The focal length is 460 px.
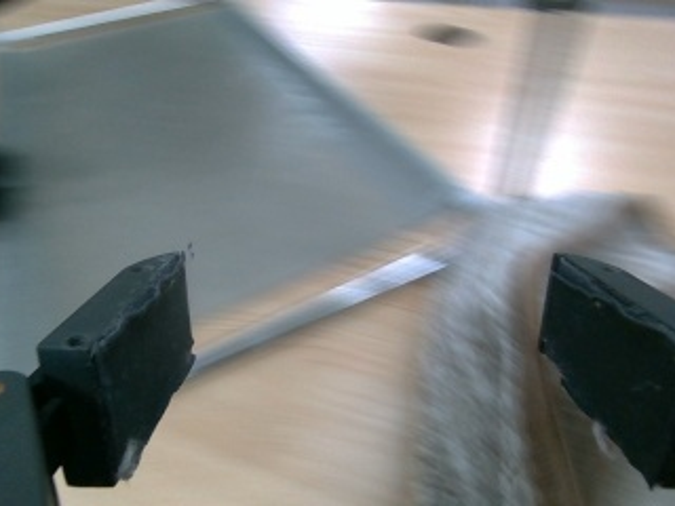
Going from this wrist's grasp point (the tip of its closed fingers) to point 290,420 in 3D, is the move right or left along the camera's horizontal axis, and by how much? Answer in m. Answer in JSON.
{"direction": "left", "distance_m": 0.026}

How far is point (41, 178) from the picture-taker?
0.298 metres

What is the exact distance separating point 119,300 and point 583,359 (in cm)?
8.2

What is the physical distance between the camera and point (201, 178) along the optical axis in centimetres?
29.3

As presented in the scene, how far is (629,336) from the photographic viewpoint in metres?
0.072

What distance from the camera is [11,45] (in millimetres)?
454

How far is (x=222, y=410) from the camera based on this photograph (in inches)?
7.32

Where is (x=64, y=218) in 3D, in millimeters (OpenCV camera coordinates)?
(-164, -21, 270)

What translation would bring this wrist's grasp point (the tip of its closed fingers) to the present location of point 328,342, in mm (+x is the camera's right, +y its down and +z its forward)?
(-11, 34, 94)

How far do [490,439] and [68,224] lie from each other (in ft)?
0.824

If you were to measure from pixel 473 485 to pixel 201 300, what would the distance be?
14.4 cm

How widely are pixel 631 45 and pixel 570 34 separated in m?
0.052

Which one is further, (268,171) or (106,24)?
(106,24)

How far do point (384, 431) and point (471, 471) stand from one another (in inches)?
1.34

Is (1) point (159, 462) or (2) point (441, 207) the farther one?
(2) point (441, 207)

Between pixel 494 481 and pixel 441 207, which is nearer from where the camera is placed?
pixel 494 481

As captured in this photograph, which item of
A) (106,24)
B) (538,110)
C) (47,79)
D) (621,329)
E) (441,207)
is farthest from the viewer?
(106,24)

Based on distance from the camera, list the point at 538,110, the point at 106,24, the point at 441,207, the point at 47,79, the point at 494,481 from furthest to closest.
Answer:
the point at 106,24
the point at 47,79
the point at 538,110
the point at 441,207
the point at 494,481

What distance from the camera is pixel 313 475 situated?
6.61 inches

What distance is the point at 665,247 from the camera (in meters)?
0.241

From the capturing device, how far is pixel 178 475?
0.169m

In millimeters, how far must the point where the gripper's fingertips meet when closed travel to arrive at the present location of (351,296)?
113

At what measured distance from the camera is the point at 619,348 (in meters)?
0.075

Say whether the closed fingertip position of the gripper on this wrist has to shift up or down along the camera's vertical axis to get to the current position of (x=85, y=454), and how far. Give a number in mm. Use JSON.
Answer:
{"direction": "down", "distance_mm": 23}

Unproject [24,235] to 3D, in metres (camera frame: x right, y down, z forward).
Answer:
(-0.182, -0.010, 0.261)

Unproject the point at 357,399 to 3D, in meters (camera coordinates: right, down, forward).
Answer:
(0.008, 0.060, 0.188)

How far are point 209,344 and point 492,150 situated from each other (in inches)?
8.56
